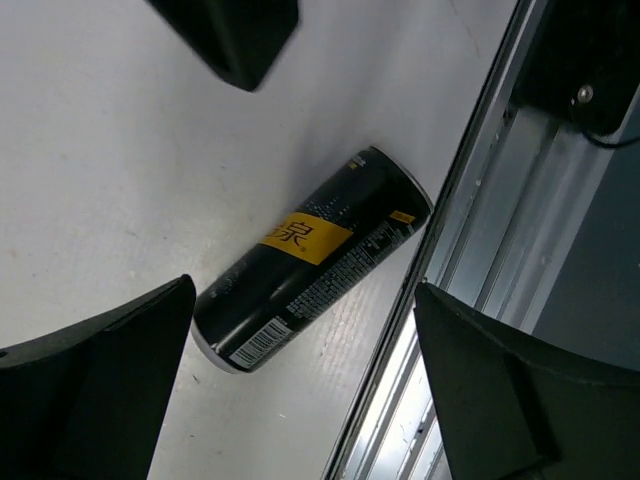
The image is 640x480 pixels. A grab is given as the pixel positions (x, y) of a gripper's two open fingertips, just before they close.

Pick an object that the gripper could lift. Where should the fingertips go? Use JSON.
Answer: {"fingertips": [[261, 212], [348, 305]]}

